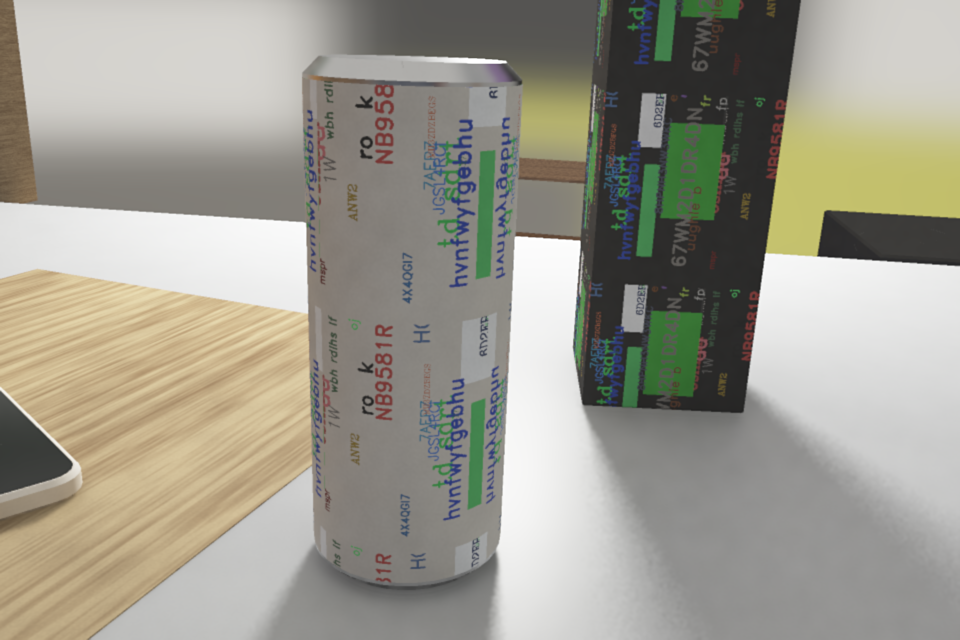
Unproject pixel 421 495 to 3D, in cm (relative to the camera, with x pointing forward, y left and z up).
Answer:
(21.8, 1.5, -4.4)

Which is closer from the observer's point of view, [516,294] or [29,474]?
[29,474]

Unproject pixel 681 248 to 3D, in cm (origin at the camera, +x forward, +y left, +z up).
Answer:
(33.0, -7.6, 2.7)

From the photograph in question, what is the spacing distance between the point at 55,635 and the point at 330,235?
116mm

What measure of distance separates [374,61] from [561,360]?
231 millimetres

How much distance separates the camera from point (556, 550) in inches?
9.90

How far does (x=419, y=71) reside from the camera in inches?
7.43

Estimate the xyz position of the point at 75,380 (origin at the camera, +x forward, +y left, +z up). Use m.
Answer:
(0.357, 0.165, -0.025)

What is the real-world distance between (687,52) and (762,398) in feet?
0.481

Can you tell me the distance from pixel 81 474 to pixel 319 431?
0.099 meters

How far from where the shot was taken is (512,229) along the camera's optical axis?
21.6cm

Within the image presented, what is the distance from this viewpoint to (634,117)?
12.45 inches

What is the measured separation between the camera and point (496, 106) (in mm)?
198

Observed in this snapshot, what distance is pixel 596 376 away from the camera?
34.7 cm

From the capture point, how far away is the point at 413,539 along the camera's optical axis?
0.222 m

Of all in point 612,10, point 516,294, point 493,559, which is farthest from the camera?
point 516,294

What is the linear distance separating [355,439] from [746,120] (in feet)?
0.622

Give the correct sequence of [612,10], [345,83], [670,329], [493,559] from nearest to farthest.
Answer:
[345,83] → [493,559] → [612,10] → [670,329]

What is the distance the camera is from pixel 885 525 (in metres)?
0.271

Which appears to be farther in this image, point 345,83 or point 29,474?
point 29,474

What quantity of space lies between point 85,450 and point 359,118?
17.6cm

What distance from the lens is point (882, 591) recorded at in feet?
0.781

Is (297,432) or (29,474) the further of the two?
(297,432)
